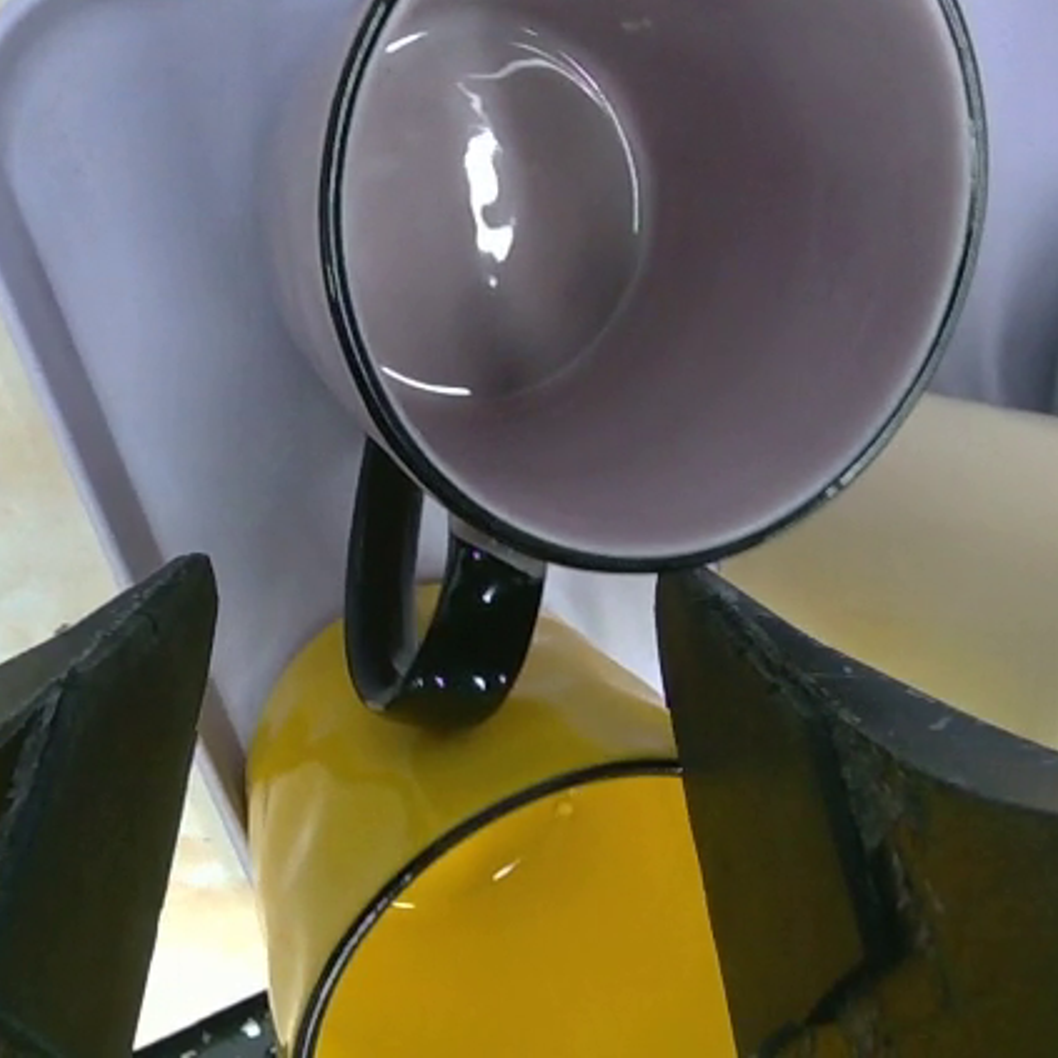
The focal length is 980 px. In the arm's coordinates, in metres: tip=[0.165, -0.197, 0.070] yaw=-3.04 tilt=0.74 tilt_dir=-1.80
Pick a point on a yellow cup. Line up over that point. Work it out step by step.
Yellow cup: at (481, 894)
Spot straight below the gripper: (436, 585)
Error right in the image: about 0.025 m
Error up in the image: about -0.092 m
Image right, in the arm's axes = (cos(yaw), sin(yaw)) = (cos(-3.04), sin(-3.04)) = (-0.995, -0.101)
Image up, in the arm's axes = (-sin(yaw), cos(yaw)) = (0.101, -0.995)
Move = error right * image right + error up * image up = 0.025 * (-0.995, -0.101) + (-0.092) * (0.101, -0.995) = (-0.034, 0.089) m
Goal = tip + move = (0.165, -0.197) + (-0.034, 0.089) = (0.131, -0.108) m
Length of the move = sqrt((-0.034)^2 + 0.089^2) = 0.095 m
Lined up before moving (within 0.02 m)? 0.095 >= 0.02, so no
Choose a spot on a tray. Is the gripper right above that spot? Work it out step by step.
Tray: at (121, 96)
Spot straight below the gripper: (436, 585)
Error right in the image: about -0.043 m
Error up in the image: about 0.079 m
Image right, in the arm's axes = (cos(yaw), sin(yaw)) = (cos(-3.04), sin(-3.04)) = (-0.995, -0.101)
Image up, in the arm's axes = (-sin(yaw), cos(yaw)) = (0.101, -0.995)
Move = error right * image right + error up * image up = -0.043 * (-0.995, -0.101) + 0.079 * (0.101, -0.995) = (0.051, -0.074) m
Goal = tip + move = (0.165, -0.197) + (0.051, -0.074) = (0.216, -0.271) m
Length of the move = sqrt(0.051^2 + (-0.074)^2) = 0.090 m
Lined up (within 0.02 m)? 0.090 >= 0.02, so no
